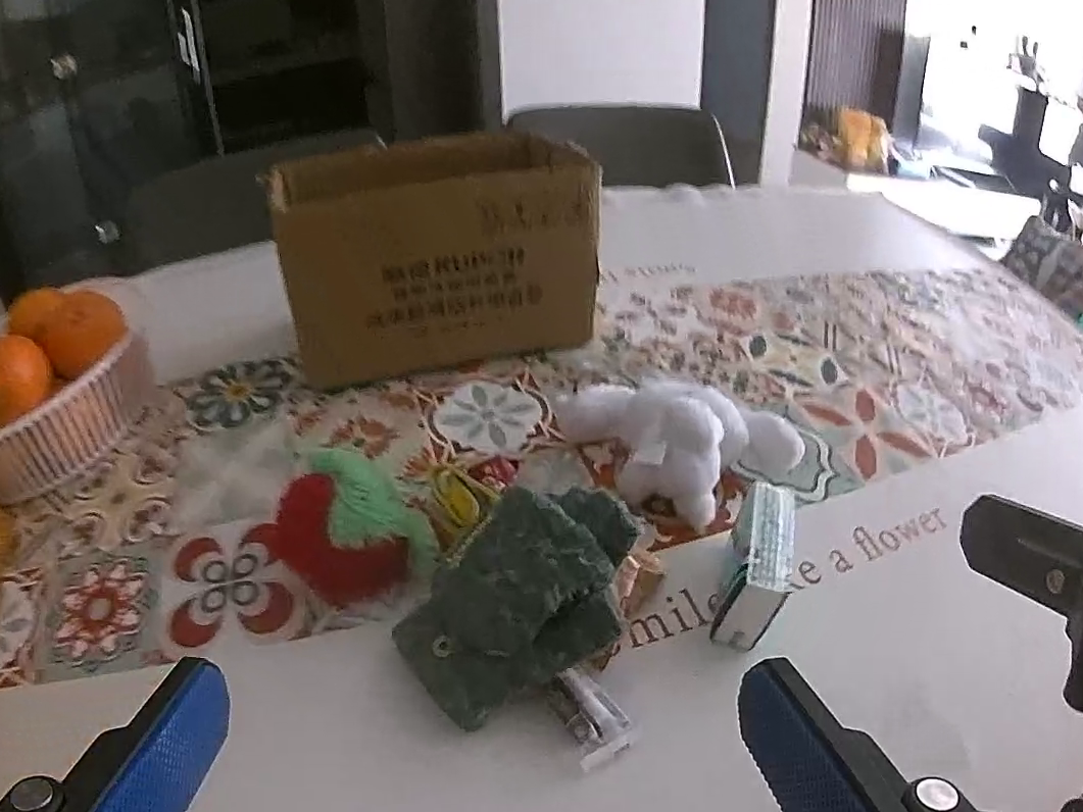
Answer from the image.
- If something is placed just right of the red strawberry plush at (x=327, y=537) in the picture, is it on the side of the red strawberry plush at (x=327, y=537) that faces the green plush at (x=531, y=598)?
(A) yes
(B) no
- (A) yes
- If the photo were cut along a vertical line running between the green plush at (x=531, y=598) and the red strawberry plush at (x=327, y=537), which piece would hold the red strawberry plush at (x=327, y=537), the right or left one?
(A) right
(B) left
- (B) left
